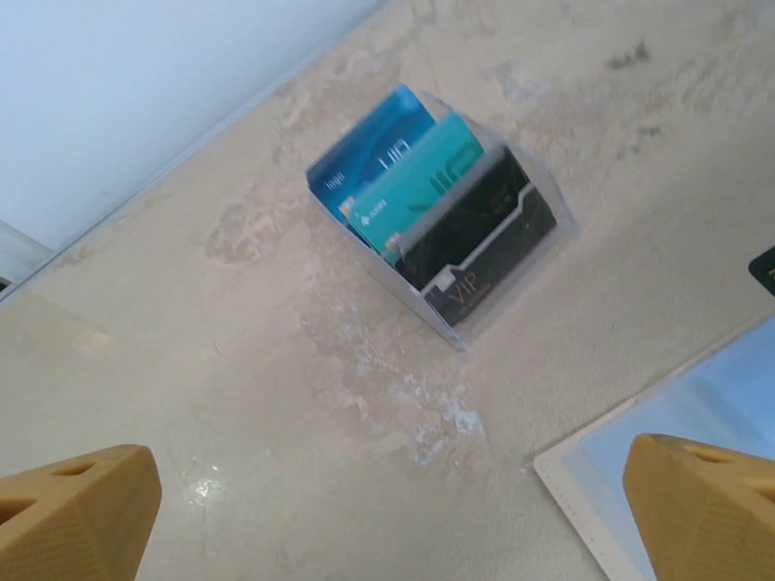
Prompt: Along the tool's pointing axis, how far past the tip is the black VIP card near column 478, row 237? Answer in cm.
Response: approx. 18.1 cm

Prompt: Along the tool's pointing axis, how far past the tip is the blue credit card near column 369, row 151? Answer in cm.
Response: approx. 22.6 cm

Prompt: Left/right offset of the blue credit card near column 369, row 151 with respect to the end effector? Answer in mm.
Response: 10 mm to the left

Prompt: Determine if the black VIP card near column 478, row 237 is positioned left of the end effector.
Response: no

